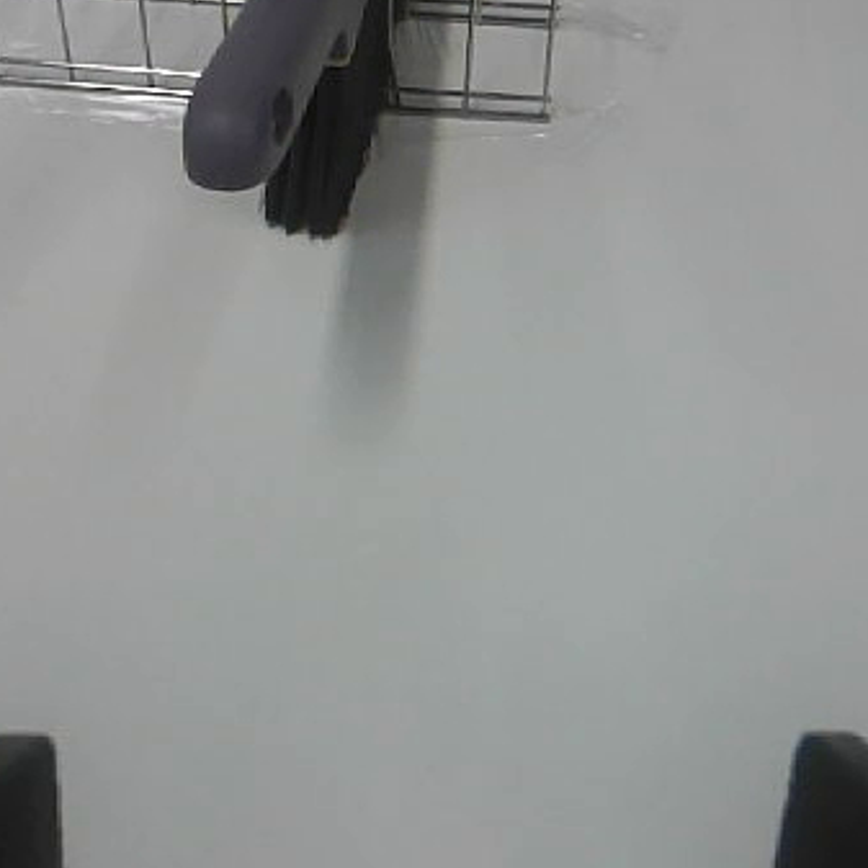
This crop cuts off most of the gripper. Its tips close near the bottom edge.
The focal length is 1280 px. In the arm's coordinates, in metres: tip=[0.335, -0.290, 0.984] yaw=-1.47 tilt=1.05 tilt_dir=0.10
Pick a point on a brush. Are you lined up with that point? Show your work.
Brush: at (279, 37)
Going straight down, the gripper lands: below the image
Offset right in the image ≈ -0.038 m
Offset up in the image ≈ 0.321 m
Image right, in the arm's axes = (cos(yaw), sin(yaw)) = (cos(-1.47), sin(-1.47)) = (0.101, -0.995)
Image up, in the arm's axes = (-sin(yaw), cos(yaw)) = (0.995, 0.101)
Move = offset right × image right + offset up × image up = -0.038 × (0.101, -0.995) + 0.321 × (0.995, 0.101) = (0.316, 0.070) m
New position = tip + move = (0.335, -0.290) + (0.316, 0.070) = (0.651, -0.220) m
Length of the move = √(0.316² + 0.070²) = 0.324 m
Lined up (within 0.02 m)? 0.324 ≥ 0.02, so no
